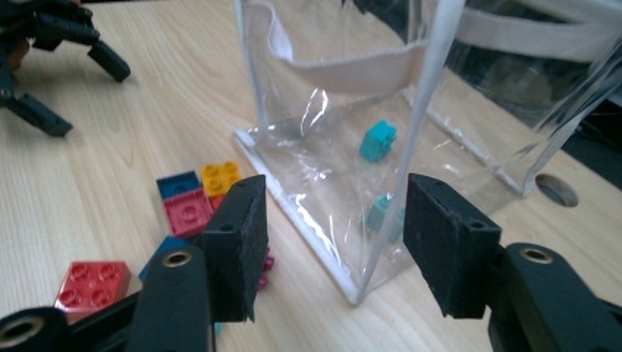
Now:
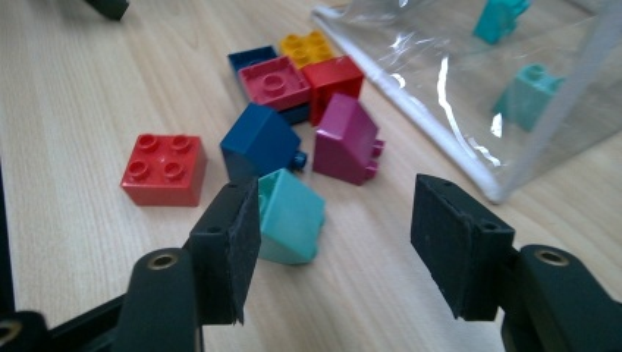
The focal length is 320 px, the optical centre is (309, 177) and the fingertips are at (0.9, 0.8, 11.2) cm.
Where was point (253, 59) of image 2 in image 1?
[177, 183]
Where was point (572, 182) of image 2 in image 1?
[414, 284]
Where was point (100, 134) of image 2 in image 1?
[35, 252]
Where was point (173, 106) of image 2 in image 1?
[106, 223]
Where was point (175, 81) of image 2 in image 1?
[109, 199]
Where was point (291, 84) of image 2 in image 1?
[204, 212]
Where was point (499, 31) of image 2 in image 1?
[376, 154]
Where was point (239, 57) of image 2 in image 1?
[166, 182]
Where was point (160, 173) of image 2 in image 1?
[88, 300]
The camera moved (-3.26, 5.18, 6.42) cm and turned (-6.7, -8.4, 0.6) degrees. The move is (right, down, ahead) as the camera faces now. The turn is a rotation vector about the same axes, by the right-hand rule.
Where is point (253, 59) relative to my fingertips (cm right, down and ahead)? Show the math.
In image 1: (177, 183)
Lens distortion: small
Corrected for the turn = (177, 183) rotated by (6.7, 8.4, -0.6) degrees = (229, 147)
Parallax in y = 147 - 59 = 88 px
Pixels from centre = 147 - 177 = -30 px
Depth = (focal length * move down - pixels from centre * move ahead) / parallax = (320 * 5.18 - (-30) * 6.42) / 88 = (1657.6 - (-192.6)) / 88 = 1850.2 / 88 = 21.0 cm
Right of the camera = (x - centre x) * depth / focal length = (253 - 309) * 21.0 / 320 = -3.7 cm
Down from the camera = (y - centre y) * depth / focal length = (59 - 177) * 21.0 / 320 = -7.7 cm
Offset = (right, down, depth) - fingertips = (-3.7, -7.7, 21.0) - (0.9, 0.8, 11.2) = (-4.6, -8.5, 9.8) cm
Would closing now pinch that exact spot? no
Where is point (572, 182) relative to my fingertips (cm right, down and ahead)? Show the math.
In image 1: (414, 284)
Lens distortion: small
Corrected for the turn = (414, 284) rotated by (6.7, 8.4, -0.6) degrees = (466, 248)
Parallax in x = 466 - 572 = -106 px
Pixels from centre = 466 - 309 = 157 px
Depth = (focal length * move right - pixels from centre * move ahead) / parallax = (320 * (-3.26) - 157 * 6.42) / (-106) = (-1043.2 - 1007.94) / (-106) = -2051.14 / (-106) = 19.4 cm
Right of the camera ≈ 16.2 cm
Down from the camera ≈ 0.3 cm
Offset = (right, down, depth) - fingertips = (16.2, 0.3, 19.4) - (0.9, 0.8, 11.2) = (15.3, -0.5, 8.2) cm
Would closing now pinch that exact spot? no
